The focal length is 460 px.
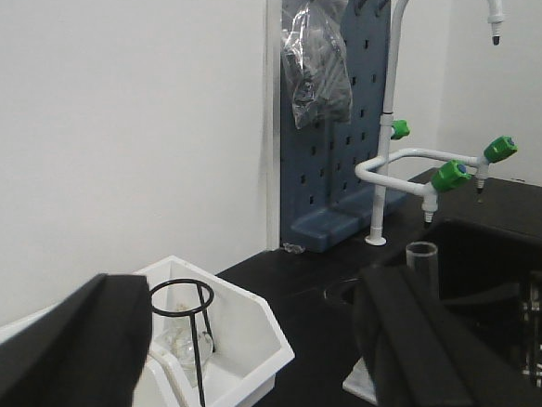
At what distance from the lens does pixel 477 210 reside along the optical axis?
120.3 centimetres

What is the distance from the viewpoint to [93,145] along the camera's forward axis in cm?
62.4

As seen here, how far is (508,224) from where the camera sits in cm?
112.0

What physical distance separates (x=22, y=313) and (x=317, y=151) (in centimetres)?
64.1

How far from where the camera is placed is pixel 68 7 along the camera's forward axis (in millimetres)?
556

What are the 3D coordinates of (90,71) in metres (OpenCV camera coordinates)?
(-0.241, -0.177, 0.597)

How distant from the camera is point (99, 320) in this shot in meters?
0.10

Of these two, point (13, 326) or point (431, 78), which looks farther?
point (431, 78)

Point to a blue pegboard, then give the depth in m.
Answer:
(341,164), 1.090 m

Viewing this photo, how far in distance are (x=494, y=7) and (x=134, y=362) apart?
79.4 cm

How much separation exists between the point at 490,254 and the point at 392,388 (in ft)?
3.64

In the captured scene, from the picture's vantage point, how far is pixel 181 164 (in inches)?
29.63

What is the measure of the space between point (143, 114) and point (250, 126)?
0.24 meters

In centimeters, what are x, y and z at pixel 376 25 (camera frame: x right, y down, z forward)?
(24.7, -41.7, 106.8)

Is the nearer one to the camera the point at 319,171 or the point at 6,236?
the point at 6,236

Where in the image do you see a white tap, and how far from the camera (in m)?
(388, 118), 0.924 m

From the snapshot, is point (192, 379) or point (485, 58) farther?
point (485, 58)

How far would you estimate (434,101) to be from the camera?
4.927 ft

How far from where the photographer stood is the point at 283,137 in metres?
0.91
